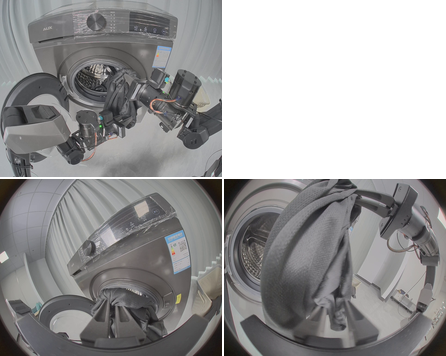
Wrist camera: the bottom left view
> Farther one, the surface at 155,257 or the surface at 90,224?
The surface at 90,224
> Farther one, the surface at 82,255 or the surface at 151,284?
The surface at 82,255
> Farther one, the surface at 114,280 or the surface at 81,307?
The surface at 81,307
